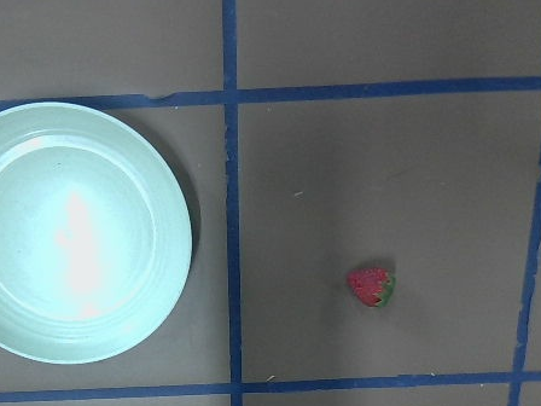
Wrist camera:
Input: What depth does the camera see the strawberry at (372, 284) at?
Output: Looks like 43.2 centimeters.
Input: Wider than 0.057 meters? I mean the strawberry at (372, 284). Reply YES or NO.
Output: NO
